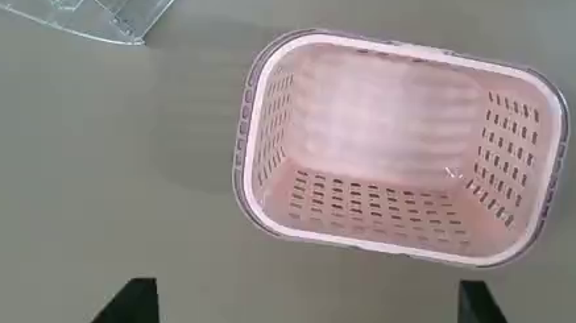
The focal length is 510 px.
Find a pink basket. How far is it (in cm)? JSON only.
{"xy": [378, 146], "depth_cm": 64.4}
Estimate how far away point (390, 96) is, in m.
0.632
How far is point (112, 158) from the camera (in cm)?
64.6
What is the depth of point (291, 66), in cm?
56.4
